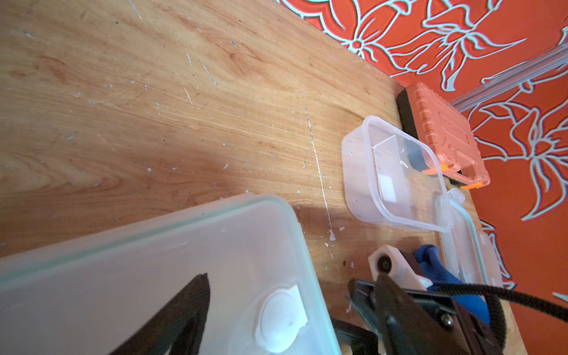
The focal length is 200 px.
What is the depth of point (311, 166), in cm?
26.6
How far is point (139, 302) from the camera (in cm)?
13.8
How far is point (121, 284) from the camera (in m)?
0.136
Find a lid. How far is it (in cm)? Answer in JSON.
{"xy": [83, 290], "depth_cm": 12.7}
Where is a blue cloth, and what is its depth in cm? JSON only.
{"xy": [427, 254], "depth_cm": 30.6}
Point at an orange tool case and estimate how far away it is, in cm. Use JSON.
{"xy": [430, 119], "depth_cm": 41.0}
